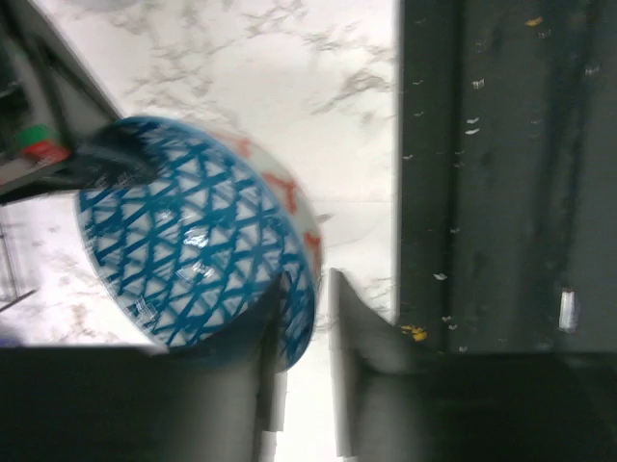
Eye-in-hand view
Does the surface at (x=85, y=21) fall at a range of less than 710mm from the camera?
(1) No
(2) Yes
(2)
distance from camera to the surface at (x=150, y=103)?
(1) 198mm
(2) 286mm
(2)
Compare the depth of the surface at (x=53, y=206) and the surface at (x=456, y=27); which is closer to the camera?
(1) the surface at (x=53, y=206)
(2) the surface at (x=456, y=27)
(2)
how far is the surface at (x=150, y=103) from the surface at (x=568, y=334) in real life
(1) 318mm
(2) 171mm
(1)
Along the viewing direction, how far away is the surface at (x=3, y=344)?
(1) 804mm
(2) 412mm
(2)
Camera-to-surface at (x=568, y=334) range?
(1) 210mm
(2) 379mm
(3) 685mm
(1)
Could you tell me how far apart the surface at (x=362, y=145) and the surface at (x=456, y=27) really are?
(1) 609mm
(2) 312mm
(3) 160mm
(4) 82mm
(4)
